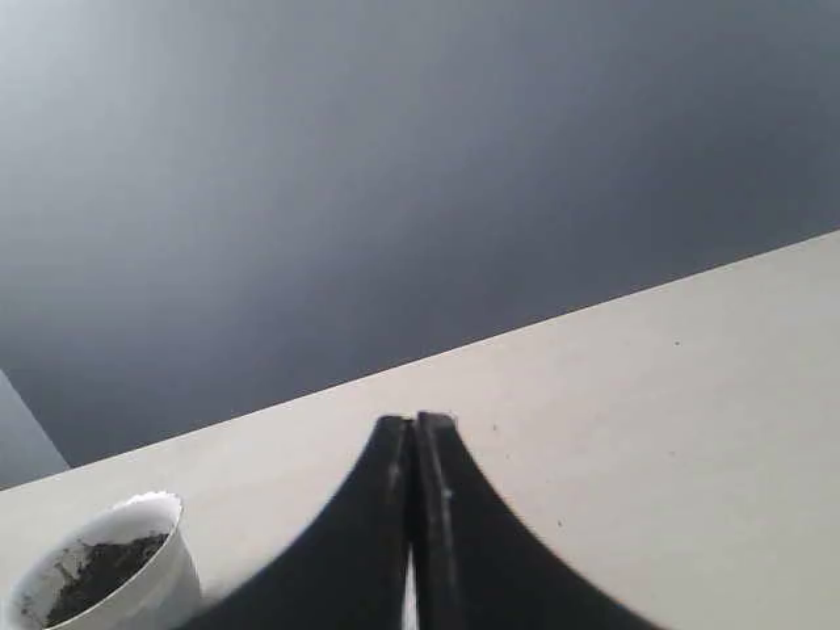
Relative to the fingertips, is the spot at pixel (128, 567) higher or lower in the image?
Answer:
The spot at pixel (128, 567) is lower in the image.
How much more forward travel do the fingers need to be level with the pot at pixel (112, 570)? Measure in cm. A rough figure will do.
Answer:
It's 27cm.
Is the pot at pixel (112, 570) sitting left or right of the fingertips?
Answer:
Left!
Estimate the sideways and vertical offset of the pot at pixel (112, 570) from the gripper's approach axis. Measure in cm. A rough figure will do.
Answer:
Move 21cm to the left and 28cm down.
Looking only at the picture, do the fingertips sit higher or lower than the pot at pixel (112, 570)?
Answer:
The fingertips are higher in the picture.
